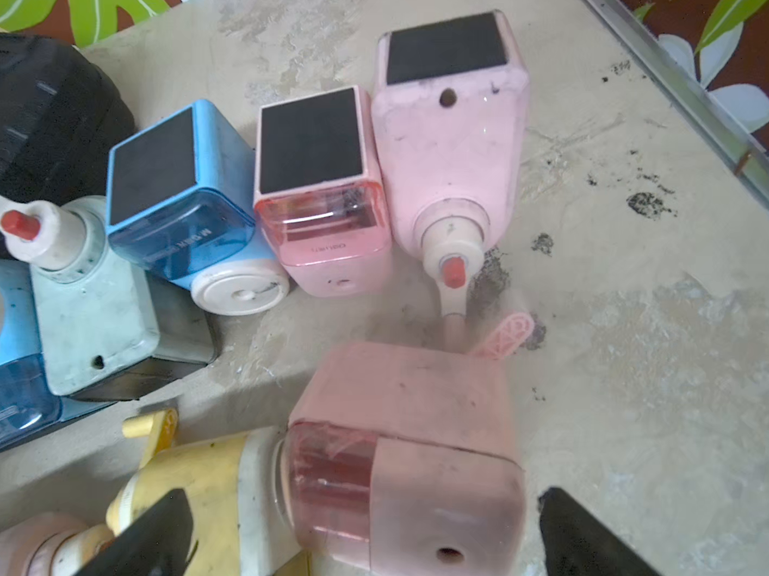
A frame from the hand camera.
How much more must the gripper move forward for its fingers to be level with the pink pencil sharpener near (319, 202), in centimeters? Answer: 8.3 cm
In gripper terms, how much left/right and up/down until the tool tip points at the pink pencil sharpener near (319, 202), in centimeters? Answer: left 1.8 cm, up 5.6 cm
